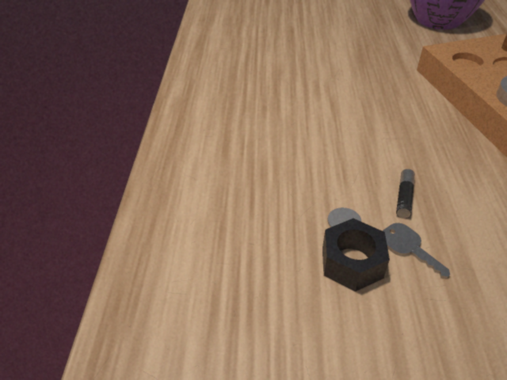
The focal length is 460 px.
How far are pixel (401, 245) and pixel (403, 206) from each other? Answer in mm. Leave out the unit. 31
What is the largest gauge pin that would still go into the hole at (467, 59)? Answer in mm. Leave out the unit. 28
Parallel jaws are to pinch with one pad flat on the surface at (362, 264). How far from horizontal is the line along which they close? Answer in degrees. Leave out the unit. 90
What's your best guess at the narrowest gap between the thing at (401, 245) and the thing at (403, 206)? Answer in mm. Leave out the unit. 8
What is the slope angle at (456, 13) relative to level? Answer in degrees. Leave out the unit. 66
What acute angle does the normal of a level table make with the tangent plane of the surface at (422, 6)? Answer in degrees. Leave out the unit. 23
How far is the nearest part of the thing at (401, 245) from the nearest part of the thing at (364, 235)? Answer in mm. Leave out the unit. 6
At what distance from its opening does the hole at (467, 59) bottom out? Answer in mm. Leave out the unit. 7
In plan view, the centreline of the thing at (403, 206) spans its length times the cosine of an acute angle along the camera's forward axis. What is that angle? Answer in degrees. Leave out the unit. 18
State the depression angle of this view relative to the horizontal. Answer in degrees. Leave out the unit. 44
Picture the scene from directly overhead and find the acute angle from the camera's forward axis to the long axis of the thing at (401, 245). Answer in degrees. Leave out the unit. 37
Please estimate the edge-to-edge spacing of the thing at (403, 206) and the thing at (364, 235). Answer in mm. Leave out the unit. 36
